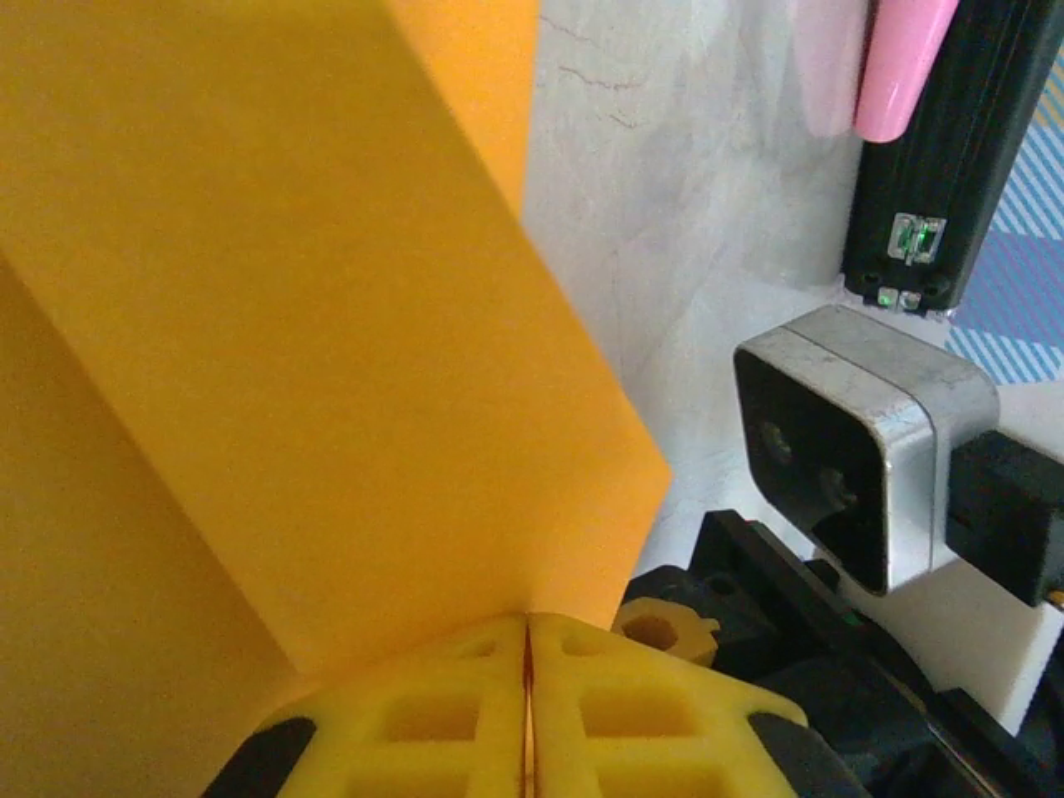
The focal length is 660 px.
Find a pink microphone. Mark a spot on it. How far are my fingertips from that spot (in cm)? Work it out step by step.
Where the fingertips would meet: pixel (528, 648), depth ≈ 9.3 cm
Pink microphone: pixel (910, 25), depth ≈ 24.5 cm
Forward = object depth - fingertip depth = 24.5 - 9.3 = 15.2 cm
Right of the fingertips ≈ 14.6 cm
Down from the fingertips ≈ -17.8 cm
Distance = √(forward² + right² + down²) = √(15.2² + 14.6² + (-17.8)²) = 27.6 cm
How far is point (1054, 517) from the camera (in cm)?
9.4
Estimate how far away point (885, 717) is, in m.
0.120
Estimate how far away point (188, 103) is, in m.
0.048
